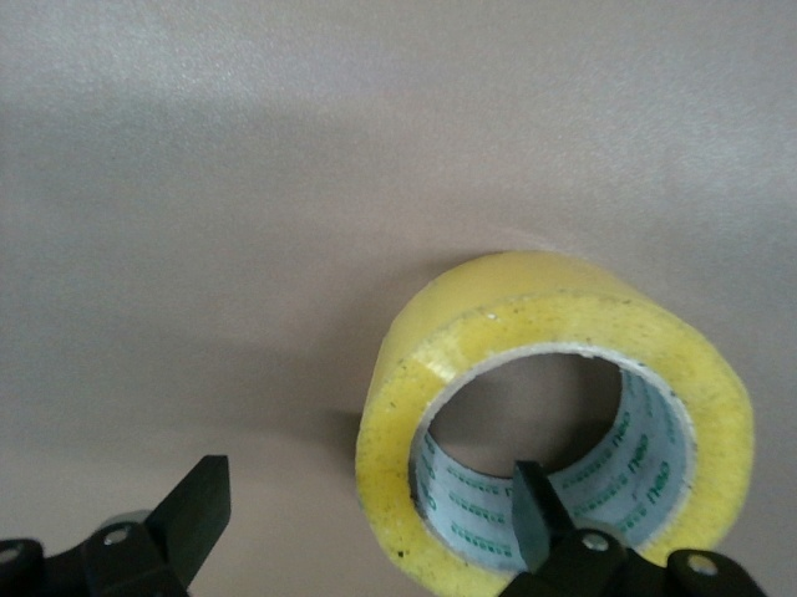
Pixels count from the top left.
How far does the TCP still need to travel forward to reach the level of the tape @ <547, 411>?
18 mm
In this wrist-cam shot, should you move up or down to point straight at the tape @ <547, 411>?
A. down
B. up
B.
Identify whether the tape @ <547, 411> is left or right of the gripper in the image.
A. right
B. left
A.
